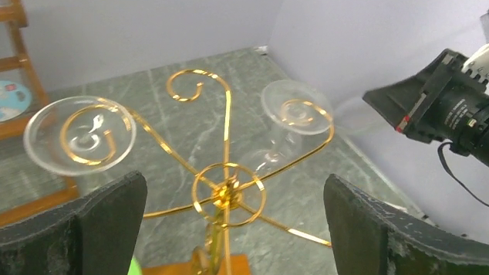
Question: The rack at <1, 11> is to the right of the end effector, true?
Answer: no

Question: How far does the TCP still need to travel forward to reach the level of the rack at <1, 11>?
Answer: 25.2 cm

